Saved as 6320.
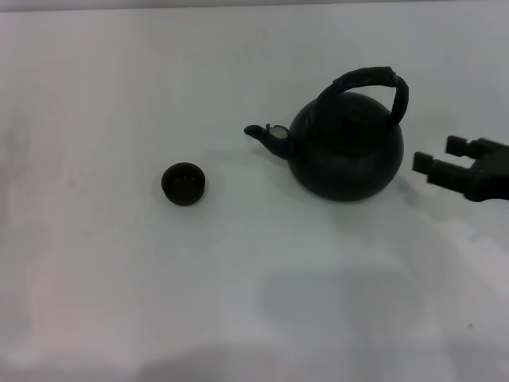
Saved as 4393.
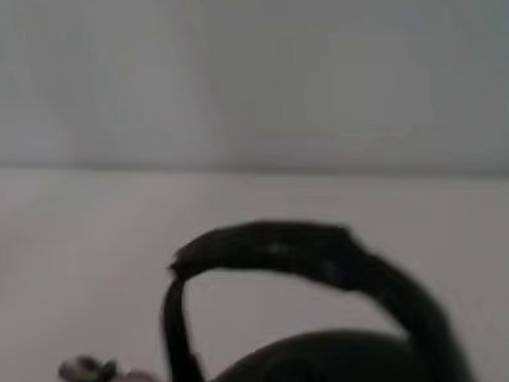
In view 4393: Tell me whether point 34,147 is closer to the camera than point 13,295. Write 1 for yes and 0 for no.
0
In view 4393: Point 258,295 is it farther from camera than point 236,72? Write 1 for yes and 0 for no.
0
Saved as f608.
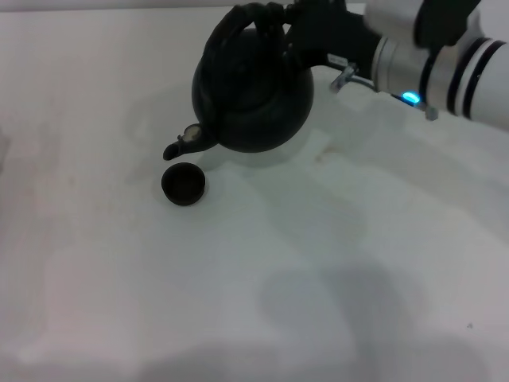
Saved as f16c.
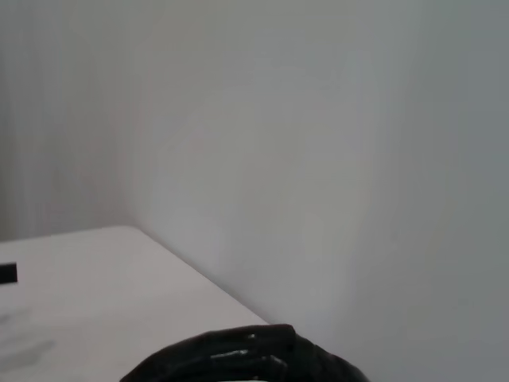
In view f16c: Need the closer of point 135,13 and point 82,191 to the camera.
Point 135,13.
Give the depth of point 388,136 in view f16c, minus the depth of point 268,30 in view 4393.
-0.147 m.
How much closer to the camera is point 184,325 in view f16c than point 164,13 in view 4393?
0.084 m.
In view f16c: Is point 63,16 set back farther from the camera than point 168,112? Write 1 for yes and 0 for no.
1
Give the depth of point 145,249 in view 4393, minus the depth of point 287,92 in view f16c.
0.075 m.
